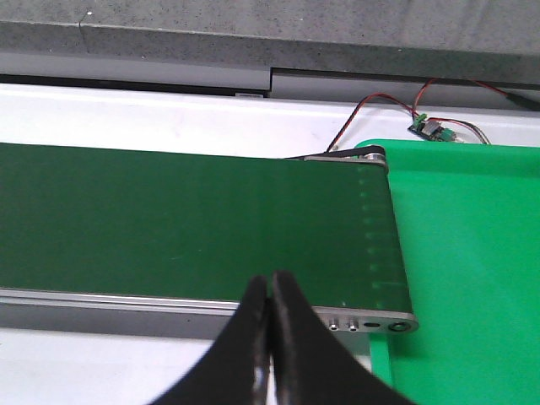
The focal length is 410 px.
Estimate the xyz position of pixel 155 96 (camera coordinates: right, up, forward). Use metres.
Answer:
(-0.148, 0.127, 0.551)

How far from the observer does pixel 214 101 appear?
0.551 m

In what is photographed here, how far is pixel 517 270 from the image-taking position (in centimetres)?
39.4

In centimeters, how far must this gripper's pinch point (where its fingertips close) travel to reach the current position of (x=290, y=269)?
20.2

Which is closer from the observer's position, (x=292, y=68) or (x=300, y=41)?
(x=300, y=41)

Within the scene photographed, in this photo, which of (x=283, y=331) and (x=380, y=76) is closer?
(x=283, y=331)

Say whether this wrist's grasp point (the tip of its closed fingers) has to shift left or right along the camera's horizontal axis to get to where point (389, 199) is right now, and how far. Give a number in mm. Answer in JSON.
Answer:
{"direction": "right", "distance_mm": 104}

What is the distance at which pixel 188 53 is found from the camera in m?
0.503

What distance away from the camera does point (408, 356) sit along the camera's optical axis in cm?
33.8

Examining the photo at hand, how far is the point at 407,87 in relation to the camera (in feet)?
1.788

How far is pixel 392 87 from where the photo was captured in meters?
0.547

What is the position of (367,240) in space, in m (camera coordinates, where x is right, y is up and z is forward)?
(0.081, -0.038, 0.334)

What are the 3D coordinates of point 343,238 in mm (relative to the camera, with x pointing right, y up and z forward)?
(62, -37, 335)

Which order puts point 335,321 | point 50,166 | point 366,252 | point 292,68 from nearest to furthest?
point 335,321, point 366,252, point 50,166, point 292,68

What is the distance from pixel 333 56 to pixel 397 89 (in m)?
0.110

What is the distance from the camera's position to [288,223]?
34.4 cm

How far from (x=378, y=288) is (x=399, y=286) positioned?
0.053 ft

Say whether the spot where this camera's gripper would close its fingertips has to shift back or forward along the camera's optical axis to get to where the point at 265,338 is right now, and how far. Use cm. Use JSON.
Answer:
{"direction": "back", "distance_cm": 3.3}

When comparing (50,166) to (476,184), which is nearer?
(50,166)

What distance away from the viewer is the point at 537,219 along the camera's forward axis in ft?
1.431

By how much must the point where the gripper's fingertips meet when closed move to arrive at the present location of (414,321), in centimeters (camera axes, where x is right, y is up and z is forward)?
(10.0, -5.8, 17.6)

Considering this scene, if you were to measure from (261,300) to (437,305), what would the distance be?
1.053 ft

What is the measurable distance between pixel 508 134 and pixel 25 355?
56.9 cm

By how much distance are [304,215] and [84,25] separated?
13.68 inches

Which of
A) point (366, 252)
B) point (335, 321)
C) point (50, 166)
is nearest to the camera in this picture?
point (335, 321)

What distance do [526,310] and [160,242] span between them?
320 mm

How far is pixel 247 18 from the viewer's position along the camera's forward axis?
51.2 centimetres
